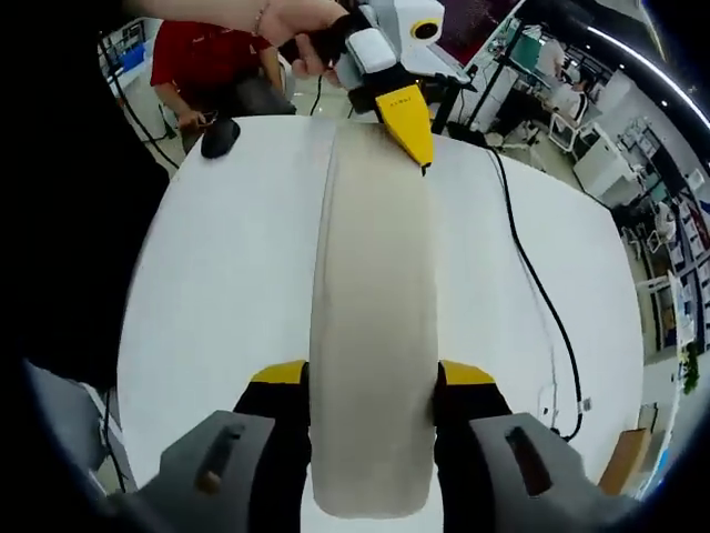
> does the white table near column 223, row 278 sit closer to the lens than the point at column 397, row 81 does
No
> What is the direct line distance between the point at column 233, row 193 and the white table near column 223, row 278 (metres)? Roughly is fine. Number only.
0.12
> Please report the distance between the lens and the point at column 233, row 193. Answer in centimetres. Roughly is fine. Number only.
27
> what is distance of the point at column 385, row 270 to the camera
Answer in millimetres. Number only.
107
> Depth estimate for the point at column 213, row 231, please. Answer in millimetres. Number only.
245
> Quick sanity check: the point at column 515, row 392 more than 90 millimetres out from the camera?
Yes
